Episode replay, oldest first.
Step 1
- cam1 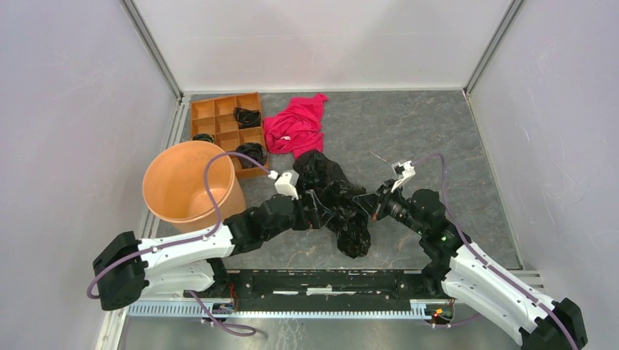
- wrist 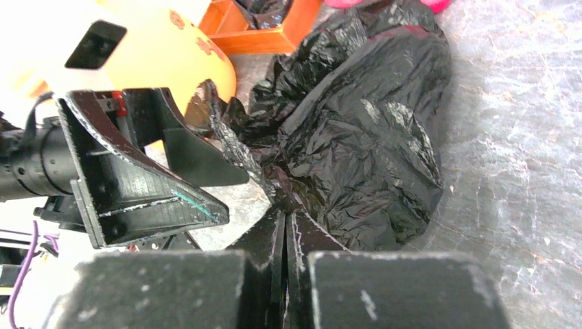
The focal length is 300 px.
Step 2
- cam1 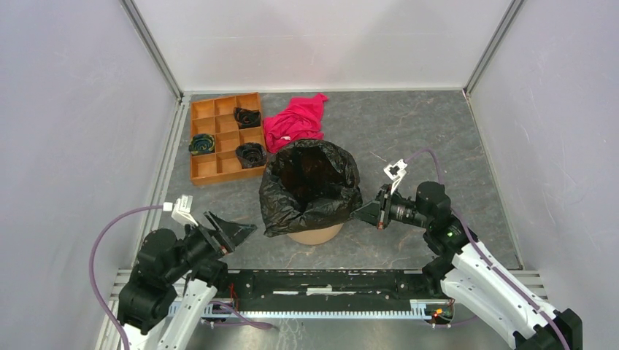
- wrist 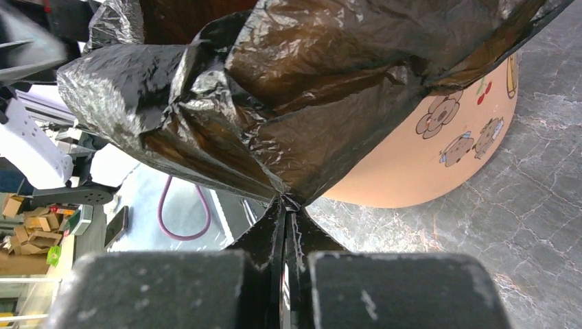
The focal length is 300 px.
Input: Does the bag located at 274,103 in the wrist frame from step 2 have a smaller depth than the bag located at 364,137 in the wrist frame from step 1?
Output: yes
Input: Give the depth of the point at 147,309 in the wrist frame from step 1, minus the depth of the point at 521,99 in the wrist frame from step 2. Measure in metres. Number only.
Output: -0.216
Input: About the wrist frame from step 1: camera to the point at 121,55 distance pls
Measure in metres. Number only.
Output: 0.356
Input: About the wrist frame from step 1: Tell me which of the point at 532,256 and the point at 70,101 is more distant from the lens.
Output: point at 532,256
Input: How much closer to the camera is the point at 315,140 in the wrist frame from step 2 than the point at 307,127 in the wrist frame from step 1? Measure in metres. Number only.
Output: 0.139
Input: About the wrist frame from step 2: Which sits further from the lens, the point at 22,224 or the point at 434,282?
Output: point at 22,224
